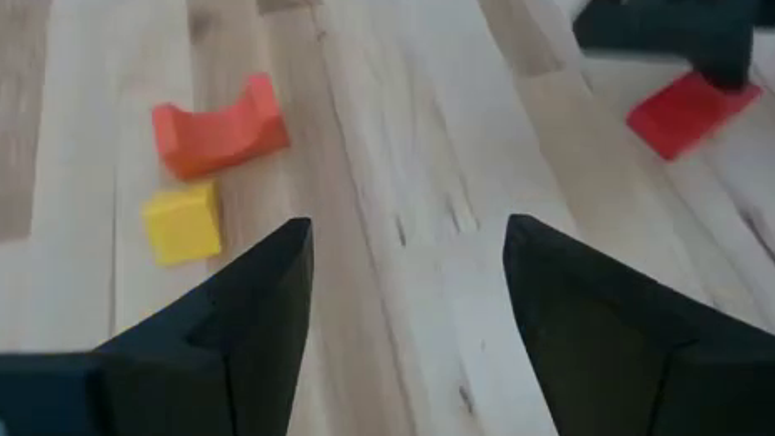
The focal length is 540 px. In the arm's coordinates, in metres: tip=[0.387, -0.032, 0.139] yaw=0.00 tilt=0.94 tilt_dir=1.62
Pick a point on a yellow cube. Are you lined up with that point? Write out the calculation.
Yellow cube: at (179, 212)
Where the gripper would land if it went straight down: (408, 377)
Offset right in the picture ≈ -0.106 m
Offset up in the picture ≈ 0.070 m
Picture right, in the arm's axes = (cos(yaw), sin(yaw)) = (cos(0.00), sin(0.00)) = (1.000, 0.000)
Picture up, in the arm's axes = (-sin(yaw), cos(yaw)) = (0.000, 1.000)
Move = offset right × picture right + offset up × picture up = -0.106 × (1.000, 0.000) + 0.070 × (0.000, 1.000) = (-0.106, 0.070) m
New position = tip + move = (0.387, -0.032) + (-0.106, 0.070) = (0.281, 0.038) m
Length of the move = √((-0.106)² + 0.070²) = 0.127 m
Lined up (within 0.02 m)? 0.127 ≥ 0.02, so no
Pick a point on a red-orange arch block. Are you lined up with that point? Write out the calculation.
Red-orange arch block: at (209, 139)
Where the gripper would land if it went straight down: (408, 377)
Offset right in the picture ≈ -0.097 m
Offset up in the picture ≈ 0.111 m
Picture right, in the arm's axes = (cos(yaw), sin(yaw)) = (cos(0.00), sin(0.00)) = (1.000, 0.000)
Picture up, in the arm's axes = (-sin(yaw), cos(yaw)) = (0.000, 1.000)
Move = offset right × picture right + offset up × picture up = -0.097 × (1.000, 0.000) + 0.111 × (0.000, 1.000) = (-0.097, 0.111) m
New position = tip + move = (0.387, -0.032) + (-0.097, 0.111) = (0.290, 0.079) m
Length of the move = √((-0.097)² + 0.111²) = 0.147 m
Lined up (within 0.02 m)? 0.147 ≥ 0.02, so no
